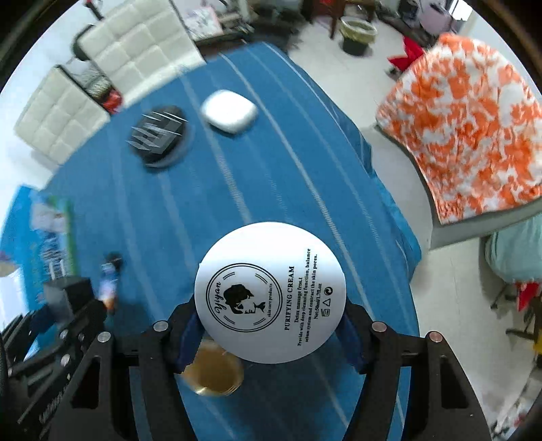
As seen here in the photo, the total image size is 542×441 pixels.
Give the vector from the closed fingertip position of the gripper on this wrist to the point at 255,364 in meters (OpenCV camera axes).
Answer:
(-0.014, 0.096, 0.047)

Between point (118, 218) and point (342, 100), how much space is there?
1224 millimetres

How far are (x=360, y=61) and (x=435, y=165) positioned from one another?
123.9 centimetres

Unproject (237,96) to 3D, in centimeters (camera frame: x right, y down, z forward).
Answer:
(-3.4, -14.6, 19.4)

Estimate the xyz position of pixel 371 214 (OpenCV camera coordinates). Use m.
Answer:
(0.099, -0.016, 0.184)

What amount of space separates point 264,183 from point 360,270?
123 millimetres

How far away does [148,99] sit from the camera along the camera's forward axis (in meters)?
0.232

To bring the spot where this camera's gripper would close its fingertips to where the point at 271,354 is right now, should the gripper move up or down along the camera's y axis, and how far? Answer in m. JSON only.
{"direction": "down", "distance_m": 0.022}

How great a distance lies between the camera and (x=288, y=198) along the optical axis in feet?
0.635

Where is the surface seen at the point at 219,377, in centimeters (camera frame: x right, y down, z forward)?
(-4.4, 13.3, 15.2)

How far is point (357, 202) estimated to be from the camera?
0.612 feet

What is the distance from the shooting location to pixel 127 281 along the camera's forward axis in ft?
0.654

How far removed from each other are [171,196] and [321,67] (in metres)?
1.399

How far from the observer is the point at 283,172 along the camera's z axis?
0.197 meters

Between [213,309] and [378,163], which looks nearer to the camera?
[213,309]

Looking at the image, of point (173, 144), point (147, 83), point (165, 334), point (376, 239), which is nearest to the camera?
point (165, 334)

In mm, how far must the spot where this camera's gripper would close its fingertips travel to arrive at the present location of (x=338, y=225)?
95

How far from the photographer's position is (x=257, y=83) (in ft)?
0.707

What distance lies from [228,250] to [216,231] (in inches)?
4.51

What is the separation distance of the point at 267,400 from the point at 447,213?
0.550 m

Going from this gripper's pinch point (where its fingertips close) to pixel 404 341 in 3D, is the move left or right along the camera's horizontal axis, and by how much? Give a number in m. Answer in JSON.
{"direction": "right", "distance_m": 0.057}

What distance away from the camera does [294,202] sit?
0.192m

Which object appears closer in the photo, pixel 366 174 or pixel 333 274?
pixel 333 274

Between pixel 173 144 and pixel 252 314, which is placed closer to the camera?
pixel 252 314

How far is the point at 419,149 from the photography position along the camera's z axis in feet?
1.373

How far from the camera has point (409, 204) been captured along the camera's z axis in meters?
0.461

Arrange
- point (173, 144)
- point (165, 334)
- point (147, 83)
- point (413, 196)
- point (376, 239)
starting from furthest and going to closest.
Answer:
1. point (147, 83)
2. point (413, 196)
3. point (173, 144)
4. point (376, 239)
5. point (165, 334)
